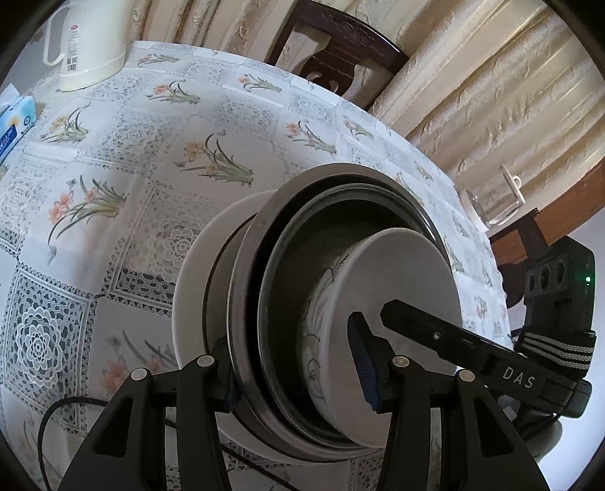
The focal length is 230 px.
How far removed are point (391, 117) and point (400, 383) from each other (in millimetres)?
732

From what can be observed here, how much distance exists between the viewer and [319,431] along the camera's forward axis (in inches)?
3.04

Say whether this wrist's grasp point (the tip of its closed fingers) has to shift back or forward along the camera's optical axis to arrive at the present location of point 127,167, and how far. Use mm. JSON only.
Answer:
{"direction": "forward", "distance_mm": 22}

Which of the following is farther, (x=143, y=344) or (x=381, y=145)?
(x=381, y=145)

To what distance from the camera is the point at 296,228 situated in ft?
0.329

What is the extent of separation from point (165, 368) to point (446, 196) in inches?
24.36

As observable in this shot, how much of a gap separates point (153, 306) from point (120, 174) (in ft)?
0.401

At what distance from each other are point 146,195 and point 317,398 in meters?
0.185

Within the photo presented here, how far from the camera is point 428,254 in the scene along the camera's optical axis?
0.419ft

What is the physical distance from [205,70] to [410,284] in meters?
0.419

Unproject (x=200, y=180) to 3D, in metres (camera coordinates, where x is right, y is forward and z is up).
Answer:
(-0.092, 0.185, 0.067)

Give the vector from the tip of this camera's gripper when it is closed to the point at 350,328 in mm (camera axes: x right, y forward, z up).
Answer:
(24, -21, -1)

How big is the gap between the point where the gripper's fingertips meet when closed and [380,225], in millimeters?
76

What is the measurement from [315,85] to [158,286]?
446mm

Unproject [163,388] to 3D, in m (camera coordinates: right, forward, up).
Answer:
(-0.050, 0.062, -0.047)

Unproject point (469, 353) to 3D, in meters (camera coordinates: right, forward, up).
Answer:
(0.082, 0.085, -0.048)

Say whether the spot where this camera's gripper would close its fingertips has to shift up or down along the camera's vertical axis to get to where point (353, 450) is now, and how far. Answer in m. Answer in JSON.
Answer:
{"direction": "down", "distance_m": 0.058}

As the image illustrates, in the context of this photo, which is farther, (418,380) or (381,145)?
(381,145)

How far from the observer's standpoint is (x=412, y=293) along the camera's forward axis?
0.451 ft

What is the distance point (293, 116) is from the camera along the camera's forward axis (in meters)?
0.304

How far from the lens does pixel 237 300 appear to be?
3.15 inches

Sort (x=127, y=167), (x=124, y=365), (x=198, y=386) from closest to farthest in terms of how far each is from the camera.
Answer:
(x=198, y=386) → (x=124, y=365) → (x=127, y=167)

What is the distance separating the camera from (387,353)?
8.3 cm

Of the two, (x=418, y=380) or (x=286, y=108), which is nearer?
(x=418, y=380)

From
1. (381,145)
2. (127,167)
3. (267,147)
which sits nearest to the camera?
(127,167)

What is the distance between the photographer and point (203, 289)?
0.363 ft

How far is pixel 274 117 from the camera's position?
280mm
